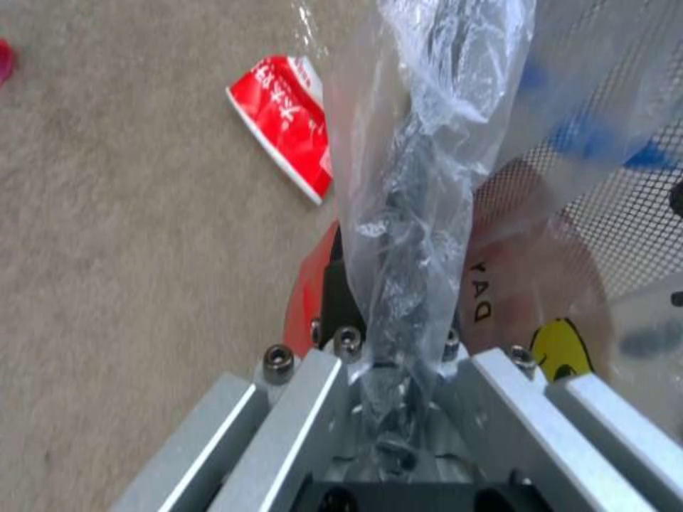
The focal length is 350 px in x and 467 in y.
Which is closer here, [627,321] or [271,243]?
[627,321]

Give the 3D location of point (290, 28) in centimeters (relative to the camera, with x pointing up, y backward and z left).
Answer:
(25.4, -51.5, 7.5)

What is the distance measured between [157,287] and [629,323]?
1.437 feet

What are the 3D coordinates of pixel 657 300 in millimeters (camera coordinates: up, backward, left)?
(-17, -180, -165)

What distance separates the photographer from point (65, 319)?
0.39m

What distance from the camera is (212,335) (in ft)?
1.37

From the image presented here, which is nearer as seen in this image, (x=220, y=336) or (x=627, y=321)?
(x=627, y=321)

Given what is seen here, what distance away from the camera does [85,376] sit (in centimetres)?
38.0

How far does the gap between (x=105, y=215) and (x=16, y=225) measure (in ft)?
0.29

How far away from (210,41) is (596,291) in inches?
19.57

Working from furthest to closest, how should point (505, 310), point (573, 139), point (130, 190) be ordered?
1. point (130, 190)
2. point (505, 310)
3. point (573, 139)

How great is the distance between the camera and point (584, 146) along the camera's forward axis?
18.8 centimetres

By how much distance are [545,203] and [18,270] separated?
1.689 ft

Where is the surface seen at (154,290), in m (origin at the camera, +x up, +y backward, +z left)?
(-0.030, -0.411, 0.222)

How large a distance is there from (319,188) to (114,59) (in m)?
0.29

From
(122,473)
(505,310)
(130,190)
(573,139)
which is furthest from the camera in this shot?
(130,190)

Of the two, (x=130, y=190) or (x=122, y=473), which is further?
(x=130, y=190)

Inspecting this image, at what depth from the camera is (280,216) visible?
462 mm

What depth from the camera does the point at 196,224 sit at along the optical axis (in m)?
0.44

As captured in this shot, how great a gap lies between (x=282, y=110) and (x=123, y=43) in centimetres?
22.0

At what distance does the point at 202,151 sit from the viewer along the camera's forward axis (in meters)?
0.45

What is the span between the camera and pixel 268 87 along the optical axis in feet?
1.50

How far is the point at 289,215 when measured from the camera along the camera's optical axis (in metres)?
0.47
